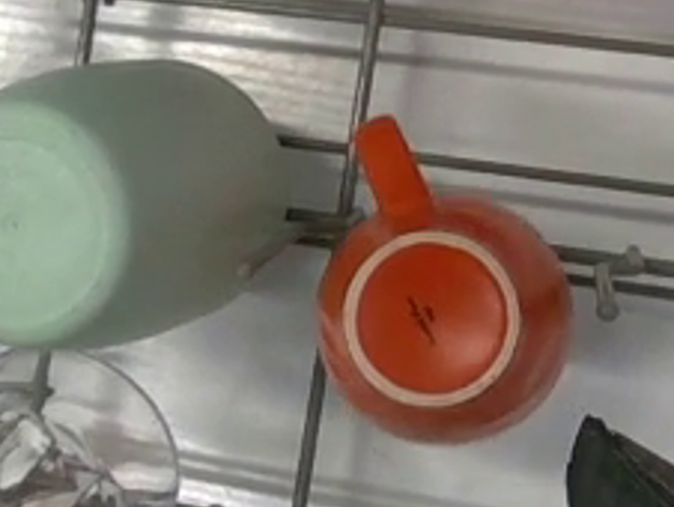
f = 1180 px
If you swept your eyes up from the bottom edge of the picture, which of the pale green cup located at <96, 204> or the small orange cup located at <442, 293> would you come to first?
the small orange cup
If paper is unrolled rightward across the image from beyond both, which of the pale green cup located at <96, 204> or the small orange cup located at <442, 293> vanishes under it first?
the pale green cup
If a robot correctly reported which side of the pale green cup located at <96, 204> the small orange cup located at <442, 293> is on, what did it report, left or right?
right
